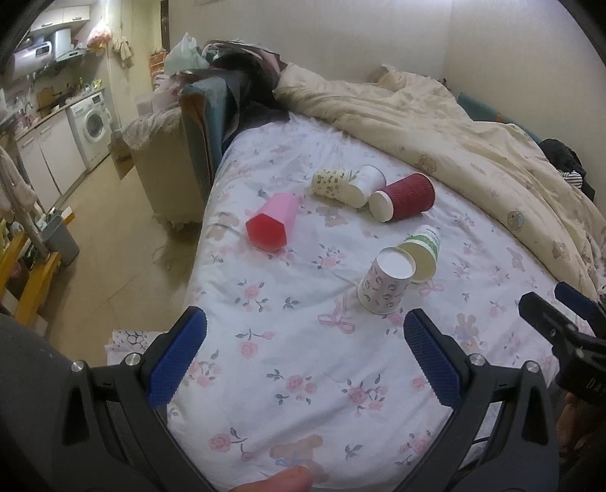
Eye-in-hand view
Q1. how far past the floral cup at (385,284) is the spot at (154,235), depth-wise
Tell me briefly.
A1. Approximately 729 millimetres.

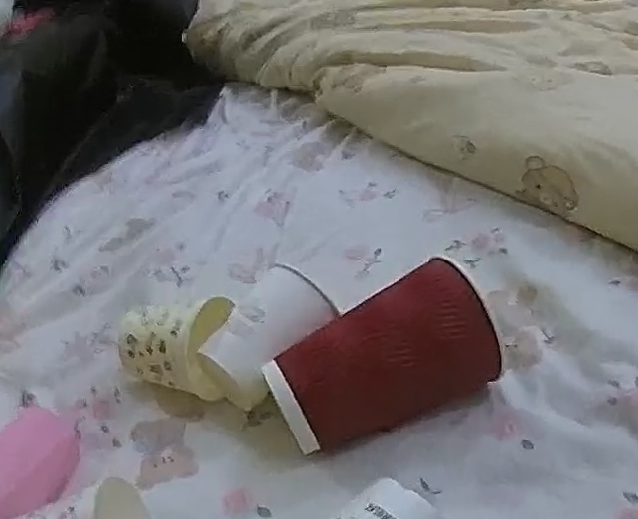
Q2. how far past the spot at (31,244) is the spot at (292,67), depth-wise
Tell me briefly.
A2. Approximately 177 millimetres.

